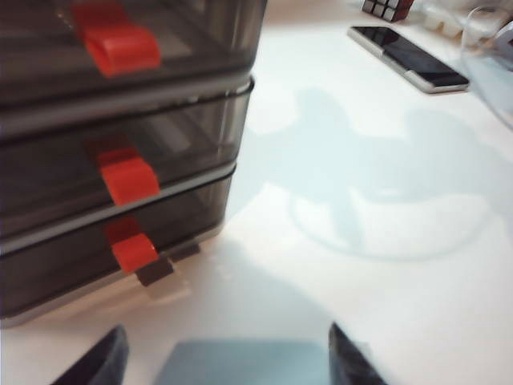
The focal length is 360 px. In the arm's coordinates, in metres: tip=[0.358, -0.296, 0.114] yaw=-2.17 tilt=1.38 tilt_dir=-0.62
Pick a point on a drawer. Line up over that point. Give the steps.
Drawer: at (40, 273)
Spot straight below the gripper: below the picture
Gap right in the picture ≈ -0.077 m
Gap up in the picture ≈ 0.044 m
Picture right, in the arm's axes = (cos(yaw), sin(yaw)) = (cos(-2.17), sin(-2.17)) = (-0.564, -0.826)
Picture up, in the arm's axes = (-sin(yaw), cos(yaw)) = (0.826, -0.564)
Move = gap right × picture right + gap up × picture up = -0.077 × (-0.564, -0.826) + 0.044 × (0.826, -0.564) = (0.080, 0.039) m
Target = tip + move = (0.358, -0.296) + (0.080, 0.039) = (0.438, -0.257) m
Length of the move = √(0.080² + 0.039²) = 0.089 m
Lined up already (within 0.02 m)? 0.089 ≥ 0.02, so no
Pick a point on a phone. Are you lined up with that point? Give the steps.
Phone: at (425, 71)
Spot straight below the gripper: below the picture
Gap right in the picture ≈ 0.204 m
Gap up in the picture ≈ 0.380 m
Picture right, in the arm's axes = (cos(yaw), sin(yaw)) = (cos(-2.17), sin(-2.17)) = (-0.564, -0.826)
Picture up, in the arm's axes = (-sin(yaw), cos(yaw)) = (0.826, -0.564)
Move = gap right × picture right + gap up × picture up = 0.204 × (-0.564, -0.826) + 0.380 × (0.826, -0.564) = (0.199, -0.383) m
Target = tip + move = (0.358, -0.296) + (0.199, -0.383) = (0.557, -0.679) m
Length of the move = √(0.199² + (-0.383)²) = 0.432 m
Lined up (within 0.02 m)? 0.432 ≥ 0.02, so no
